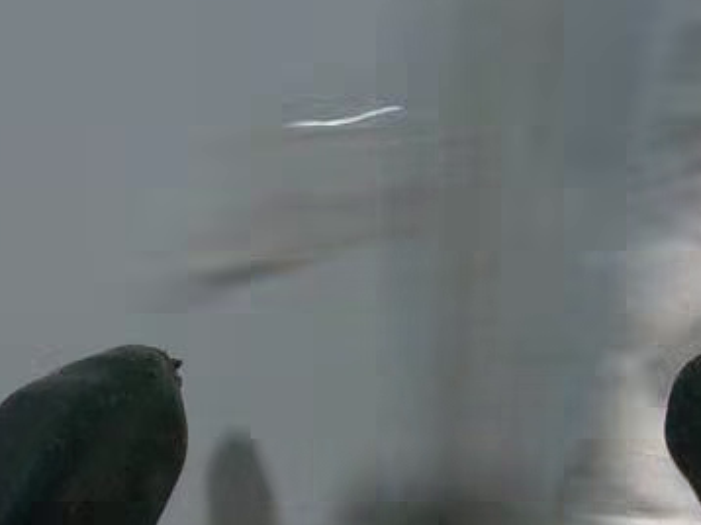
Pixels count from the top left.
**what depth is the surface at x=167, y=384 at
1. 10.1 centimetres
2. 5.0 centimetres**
1

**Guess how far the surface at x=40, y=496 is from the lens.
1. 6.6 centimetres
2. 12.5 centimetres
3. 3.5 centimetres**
1

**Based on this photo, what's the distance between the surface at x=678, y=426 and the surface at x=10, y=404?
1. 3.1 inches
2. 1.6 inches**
1

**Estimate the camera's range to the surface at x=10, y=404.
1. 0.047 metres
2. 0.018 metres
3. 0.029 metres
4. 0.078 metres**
4

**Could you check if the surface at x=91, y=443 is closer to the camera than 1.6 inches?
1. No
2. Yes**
1

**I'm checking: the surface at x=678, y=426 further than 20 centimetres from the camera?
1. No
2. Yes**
1

